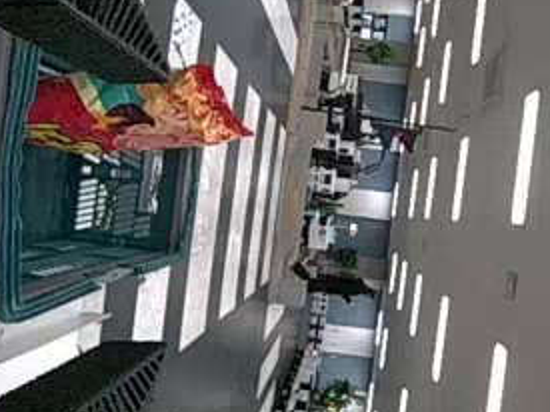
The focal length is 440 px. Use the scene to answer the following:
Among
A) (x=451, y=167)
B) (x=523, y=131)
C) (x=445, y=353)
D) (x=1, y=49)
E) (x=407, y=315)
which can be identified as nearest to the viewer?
(x=1, y=49)

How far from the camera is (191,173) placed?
0.56 meters

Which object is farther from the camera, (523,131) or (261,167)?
(261,167)

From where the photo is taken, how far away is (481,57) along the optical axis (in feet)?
19.52

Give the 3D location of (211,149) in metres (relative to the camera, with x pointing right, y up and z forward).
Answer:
(-0.468, 0.433, 3.391)

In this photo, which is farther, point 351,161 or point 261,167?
point 351,161

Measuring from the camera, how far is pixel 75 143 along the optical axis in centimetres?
42.9

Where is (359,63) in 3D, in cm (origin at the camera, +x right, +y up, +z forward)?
(302.8, 511.9, 1527.4)

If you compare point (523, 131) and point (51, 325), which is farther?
point (523, 131)

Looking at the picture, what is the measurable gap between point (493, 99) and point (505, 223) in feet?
5.94

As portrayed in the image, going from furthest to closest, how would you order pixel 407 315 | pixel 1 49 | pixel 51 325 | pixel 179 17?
pixel 407 315, pixel 179 17, pixel 51 325, pixel 1 49

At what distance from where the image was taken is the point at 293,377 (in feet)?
35.41

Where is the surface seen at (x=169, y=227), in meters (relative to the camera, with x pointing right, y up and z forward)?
(-0.128, -0.026, 0.557)

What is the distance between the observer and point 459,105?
22.950 ft

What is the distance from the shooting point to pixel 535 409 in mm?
3043

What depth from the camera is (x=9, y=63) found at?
0.907ft

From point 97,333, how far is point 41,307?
79.08 inches

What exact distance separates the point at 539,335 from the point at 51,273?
367.0 cm

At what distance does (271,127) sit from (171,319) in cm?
299.9

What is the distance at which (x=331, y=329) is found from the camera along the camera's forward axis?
15.78 m

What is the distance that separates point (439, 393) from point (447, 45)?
673.0 cm

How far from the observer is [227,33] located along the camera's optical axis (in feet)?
11.14

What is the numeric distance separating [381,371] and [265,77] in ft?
33.49
